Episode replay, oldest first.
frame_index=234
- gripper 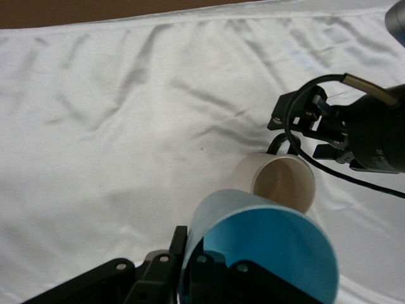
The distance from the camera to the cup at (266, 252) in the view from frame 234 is 186 millimetres.
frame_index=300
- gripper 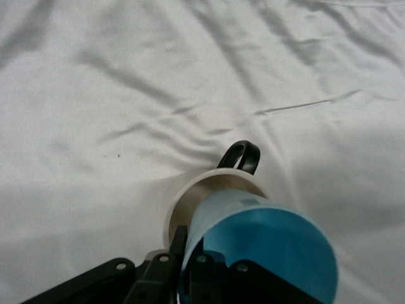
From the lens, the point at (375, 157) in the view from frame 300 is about 330 millimetres away.
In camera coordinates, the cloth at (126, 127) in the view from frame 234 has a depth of 351 millimetres.
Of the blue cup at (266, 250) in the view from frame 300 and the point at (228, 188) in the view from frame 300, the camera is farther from the point at (228, 188) in the view from frame 300.
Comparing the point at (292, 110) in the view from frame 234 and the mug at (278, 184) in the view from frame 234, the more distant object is the mug at (278, 184) in the view from frame 234.
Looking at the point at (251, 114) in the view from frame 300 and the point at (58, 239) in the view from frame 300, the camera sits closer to the point at (58, 239) in the view from frame 300.
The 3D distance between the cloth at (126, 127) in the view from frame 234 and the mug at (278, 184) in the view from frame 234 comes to 249 millimetres.
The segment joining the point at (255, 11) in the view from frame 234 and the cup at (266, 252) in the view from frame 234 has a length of 356 millimetres.
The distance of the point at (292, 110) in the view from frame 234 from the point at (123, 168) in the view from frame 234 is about 242 millimetres.
